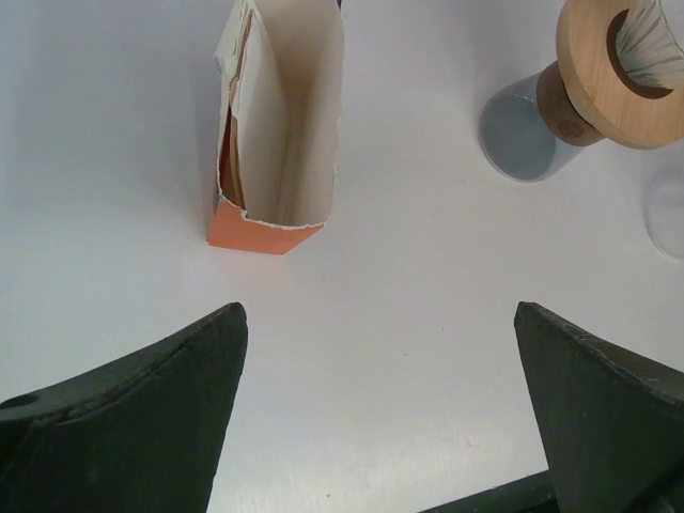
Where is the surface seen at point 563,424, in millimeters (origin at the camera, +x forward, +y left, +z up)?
(105, -53, -41)

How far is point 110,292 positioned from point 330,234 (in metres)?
0.16

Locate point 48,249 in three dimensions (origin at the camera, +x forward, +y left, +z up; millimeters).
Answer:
(320, 192, 4)

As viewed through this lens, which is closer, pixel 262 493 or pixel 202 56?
pixel 262 493

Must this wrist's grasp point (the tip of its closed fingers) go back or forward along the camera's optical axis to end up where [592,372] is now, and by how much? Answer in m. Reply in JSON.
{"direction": "back", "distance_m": 0.058}

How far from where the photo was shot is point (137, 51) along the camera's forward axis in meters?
0.35

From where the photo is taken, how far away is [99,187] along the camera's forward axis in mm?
331

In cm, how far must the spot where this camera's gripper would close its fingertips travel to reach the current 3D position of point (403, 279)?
22.7

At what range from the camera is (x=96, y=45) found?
0.34 meters

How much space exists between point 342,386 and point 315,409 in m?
0.03

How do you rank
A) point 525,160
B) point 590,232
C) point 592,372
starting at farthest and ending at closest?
point 590,232
point 525,160
point 592,372

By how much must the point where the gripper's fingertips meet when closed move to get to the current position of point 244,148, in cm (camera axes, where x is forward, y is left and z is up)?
(12.7, 7.0, 8.2)

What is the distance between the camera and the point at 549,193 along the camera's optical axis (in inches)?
16.37

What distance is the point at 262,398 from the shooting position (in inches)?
13.27

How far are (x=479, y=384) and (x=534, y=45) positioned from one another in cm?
32.9

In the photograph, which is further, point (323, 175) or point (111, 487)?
point (323, 175)

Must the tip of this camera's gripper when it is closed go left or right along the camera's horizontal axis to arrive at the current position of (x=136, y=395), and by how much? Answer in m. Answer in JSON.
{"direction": "left", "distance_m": 0.050}

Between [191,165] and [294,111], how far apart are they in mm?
87

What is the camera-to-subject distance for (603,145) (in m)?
0.44

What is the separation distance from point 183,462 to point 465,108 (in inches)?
14.96

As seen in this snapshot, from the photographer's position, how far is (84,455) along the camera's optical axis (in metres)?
0.07

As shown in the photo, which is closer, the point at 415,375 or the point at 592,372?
the point at 592,372

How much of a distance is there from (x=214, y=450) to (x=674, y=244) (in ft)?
1.64

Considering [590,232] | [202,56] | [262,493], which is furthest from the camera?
[590,232]

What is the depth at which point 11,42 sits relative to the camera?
13.05 inches

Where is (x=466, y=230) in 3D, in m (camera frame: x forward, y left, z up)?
(0.391, -0.109, 0.023)

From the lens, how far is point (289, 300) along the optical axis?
1.148ft
